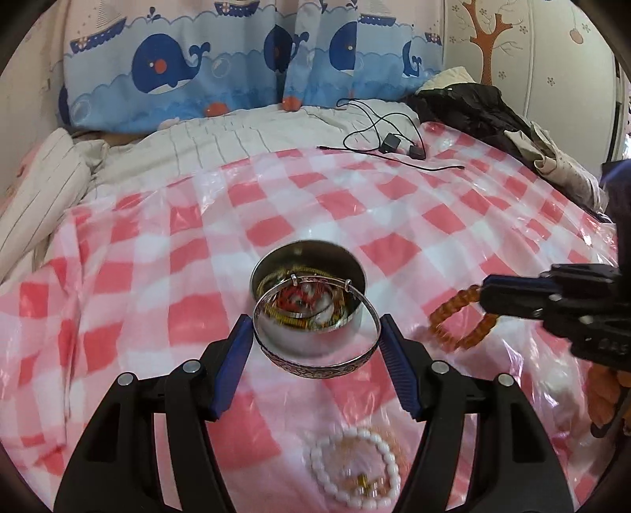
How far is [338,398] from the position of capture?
0.165 m

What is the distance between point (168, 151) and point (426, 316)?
65.1 cm

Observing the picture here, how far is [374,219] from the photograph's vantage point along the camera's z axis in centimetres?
32.7

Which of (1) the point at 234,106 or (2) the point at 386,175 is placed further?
(1) the point at 234,106

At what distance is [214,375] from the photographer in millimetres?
73

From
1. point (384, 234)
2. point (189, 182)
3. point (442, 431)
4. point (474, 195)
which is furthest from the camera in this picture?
point (189, 182)

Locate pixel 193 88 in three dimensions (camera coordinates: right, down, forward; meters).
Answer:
(-0.415, -0.583, 0.612)

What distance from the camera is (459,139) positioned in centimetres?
57.0

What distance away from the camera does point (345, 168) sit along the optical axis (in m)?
0.443

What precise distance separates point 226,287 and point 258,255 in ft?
0.199

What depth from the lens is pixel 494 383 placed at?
60 mm

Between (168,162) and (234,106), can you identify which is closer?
(168,162)

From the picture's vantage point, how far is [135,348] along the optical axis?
153 mm

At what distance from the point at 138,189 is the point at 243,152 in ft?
0.835

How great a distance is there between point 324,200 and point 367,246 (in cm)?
10.5

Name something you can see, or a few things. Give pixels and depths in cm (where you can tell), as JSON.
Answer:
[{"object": "white bead bracelet", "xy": [355, 469]}, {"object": "pink checked cloth", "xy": [434, 220], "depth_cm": 30.4}, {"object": "silver bangle", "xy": [315, 373]}, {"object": "round metal tin", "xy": [315, 343]}]

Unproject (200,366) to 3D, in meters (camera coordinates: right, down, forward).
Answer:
(-0.040, 0.039, 0.074)

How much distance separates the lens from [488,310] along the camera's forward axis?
0.119 metres
